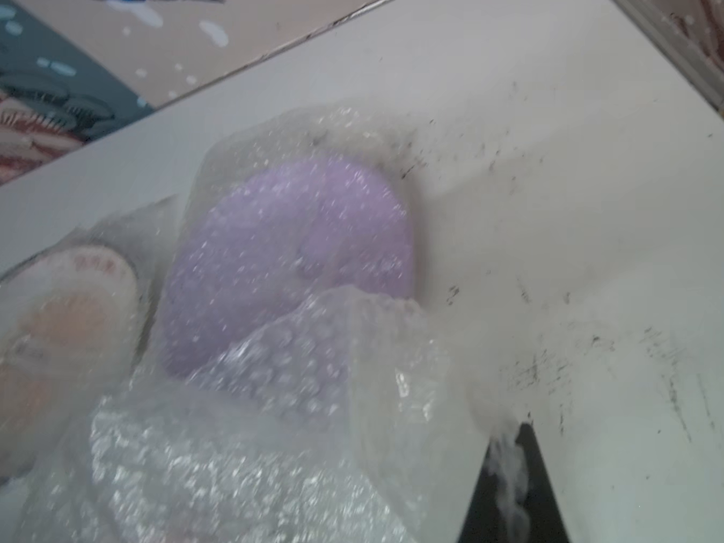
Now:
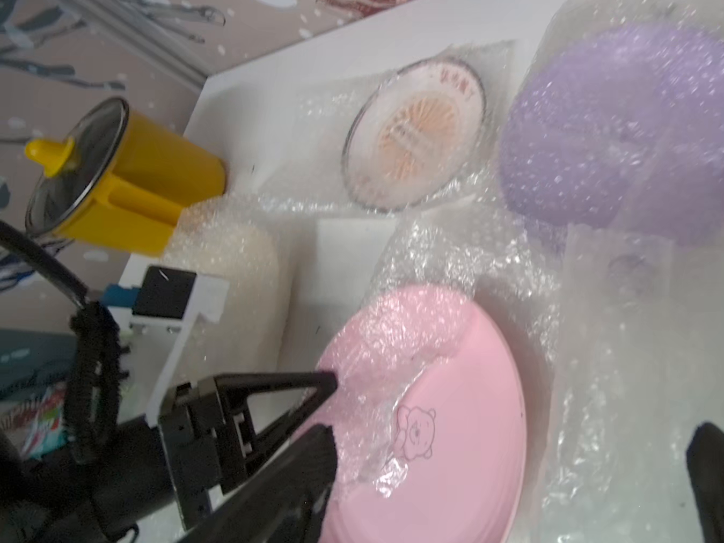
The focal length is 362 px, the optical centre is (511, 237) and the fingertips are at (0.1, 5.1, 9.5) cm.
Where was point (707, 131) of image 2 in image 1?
[365, 245]
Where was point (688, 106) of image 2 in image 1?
[348, 225]
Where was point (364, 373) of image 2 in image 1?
out of view
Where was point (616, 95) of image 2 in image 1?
[279, 236]
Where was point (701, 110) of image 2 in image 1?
[358, 226]
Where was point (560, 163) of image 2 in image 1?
[231, 328]
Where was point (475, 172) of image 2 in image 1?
[128, 376]
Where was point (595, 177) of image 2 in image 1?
[273, 329]
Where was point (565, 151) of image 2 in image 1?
[235, 312]
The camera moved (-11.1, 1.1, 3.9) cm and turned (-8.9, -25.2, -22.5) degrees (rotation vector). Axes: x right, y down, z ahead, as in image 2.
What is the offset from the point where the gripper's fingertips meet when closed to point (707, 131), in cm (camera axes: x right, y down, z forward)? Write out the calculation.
Same point in image 1: (365, 245)
Lens distortion: small
Corrected for the turn = (365, 245) rotated by (8.9, 25.2, 22.5) degrees = (545, 167)
Disparity in x = 545 - 707 = -162 px
Pixels from centre = 545 - 511 = 34 px
Depth = (focal length * move right - pixels from centre * move ahead) / disparity = (362 * (-11.1) - 34 * 3.9) / (-162) = (-4018.2 - 132.6) / (-162) = -4150.8 / (-162) = 25.6 cm
Right of the camera: about 13.9 cm
Down from the camera: about -7.0 cm
From the fingertips = (right, down, depth) - fingertips = (13.9, -7.0, 25.6) - (0.1, 5.1, 9.5) = (13.8, -12.1, 16.1) cm
Between the fingers? no
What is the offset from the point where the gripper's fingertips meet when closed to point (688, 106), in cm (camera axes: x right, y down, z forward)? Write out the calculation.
Same point in image 1: (348, 225)
Lens distortion: small
Corrected for the turn = (348, 225) rotated by (8.9, 25.2, 22.5) degrees = (538, 144)
Disparity in x = 538 - 688 = -150 px
Pixels from centre = 538 - 511 = 27 px
Depth = (focal length * move right - pixels from centre * move ahead) / disparity = (362 * (-11.1) - 27 * 3.9) / (-150) = (-4018.2 - 105.3) / (-150) = -4123.5 / (-150) = 27.5 cm
Right of the camera: about 13.4 cm
Down from the camera: about -9.3 cm
From the fingertips = (right, down, depth) - fingertips = (13.4, -9.3, 27.5) - (0.1, 5.1, 9.5) = (13.3, -14.4, 18.0) cm
Between the fingers? no
